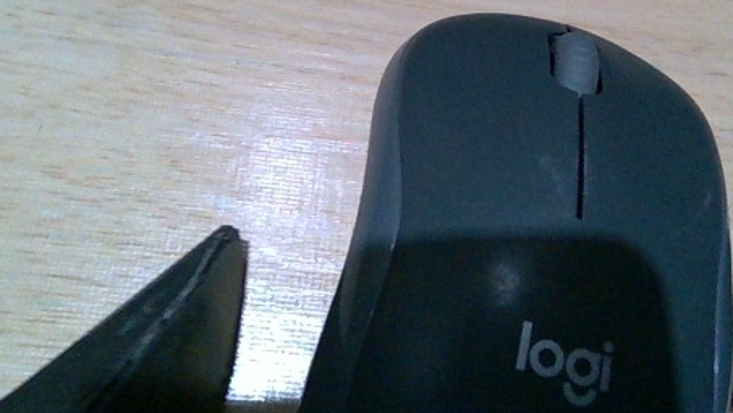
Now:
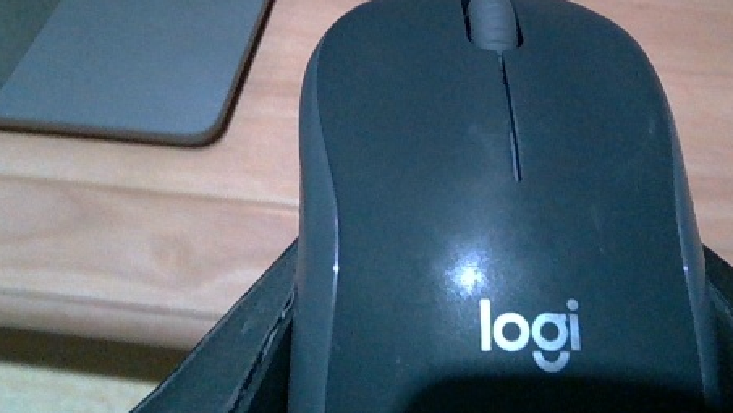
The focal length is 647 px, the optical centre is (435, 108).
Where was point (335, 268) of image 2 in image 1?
moved
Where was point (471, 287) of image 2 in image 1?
moved
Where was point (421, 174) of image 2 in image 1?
moved
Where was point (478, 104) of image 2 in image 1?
moved
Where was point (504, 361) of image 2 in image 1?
moved
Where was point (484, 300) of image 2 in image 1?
moved
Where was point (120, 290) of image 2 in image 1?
out of view
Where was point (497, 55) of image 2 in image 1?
moved
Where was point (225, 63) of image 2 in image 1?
out of view
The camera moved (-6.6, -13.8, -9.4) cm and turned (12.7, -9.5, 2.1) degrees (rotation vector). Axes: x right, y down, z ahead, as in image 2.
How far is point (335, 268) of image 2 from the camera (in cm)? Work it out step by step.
In image 1: it moved, so can't triangulate
Depth: about 7.7 cm
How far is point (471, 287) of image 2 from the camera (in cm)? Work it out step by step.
In image 1: it moved, so can't triangulate
Depth: about 7.3 cm
